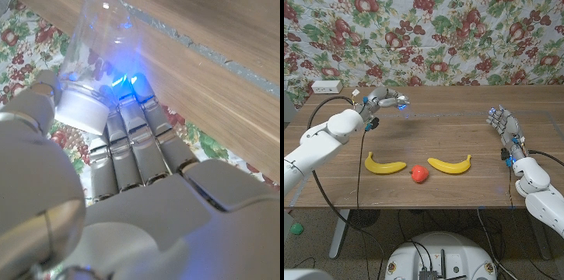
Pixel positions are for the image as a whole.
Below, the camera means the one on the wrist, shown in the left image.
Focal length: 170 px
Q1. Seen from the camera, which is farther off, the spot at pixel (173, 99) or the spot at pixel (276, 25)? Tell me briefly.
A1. That's the spot at pixel (173, 99).

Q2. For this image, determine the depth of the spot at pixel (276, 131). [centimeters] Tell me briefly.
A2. The depth is 30.6 cm.

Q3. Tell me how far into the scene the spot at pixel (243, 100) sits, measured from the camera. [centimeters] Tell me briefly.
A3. The spot at pixel (243, 100) sits about 29.8 cm away.

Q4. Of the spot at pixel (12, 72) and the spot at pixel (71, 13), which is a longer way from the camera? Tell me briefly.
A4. Probably the spot at pixel (12, 72).

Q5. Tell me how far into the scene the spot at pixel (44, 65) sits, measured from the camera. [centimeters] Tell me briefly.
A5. I'd estimate 63.0 cm.

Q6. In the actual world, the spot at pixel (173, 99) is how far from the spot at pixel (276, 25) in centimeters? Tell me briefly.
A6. About 29.0 cm, straight-line.

